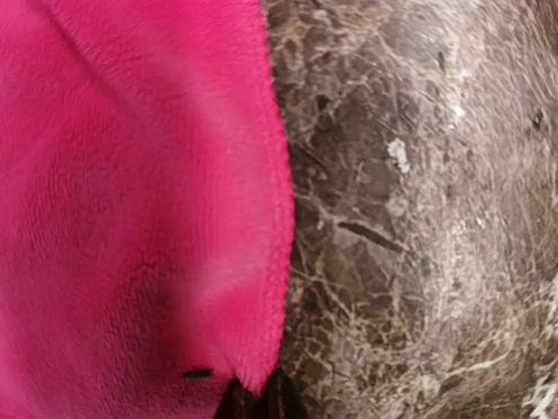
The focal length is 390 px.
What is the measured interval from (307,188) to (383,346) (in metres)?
0.046

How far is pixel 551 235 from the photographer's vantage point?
0.282ft

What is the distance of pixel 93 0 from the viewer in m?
0.079

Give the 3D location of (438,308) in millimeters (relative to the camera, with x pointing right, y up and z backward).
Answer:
(41, -25, -91)

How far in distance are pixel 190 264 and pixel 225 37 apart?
0.176 ft

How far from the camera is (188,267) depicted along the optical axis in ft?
0.293

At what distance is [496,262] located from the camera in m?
0.088

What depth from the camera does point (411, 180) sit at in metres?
0.086

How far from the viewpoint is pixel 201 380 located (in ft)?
0.305

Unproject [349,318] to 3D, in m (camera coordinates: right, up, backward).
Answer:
(0.018, -0.027, -0.092)

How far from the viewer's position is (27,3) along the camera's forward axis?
0.079 m

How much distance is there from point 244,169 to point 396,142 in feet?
0.116

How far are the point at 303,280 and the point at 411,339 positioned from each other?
0.033 m

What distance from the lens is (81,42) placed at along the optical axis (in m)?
0.081

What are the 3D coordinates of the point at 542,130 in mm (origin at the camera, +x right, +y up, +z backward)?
(68, 19, -82)

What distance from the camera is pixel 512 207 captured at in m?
0.085

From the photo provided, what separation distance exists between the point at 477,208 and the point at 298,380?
0.208 feet

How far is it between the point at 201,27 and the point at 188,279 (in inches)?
2.34
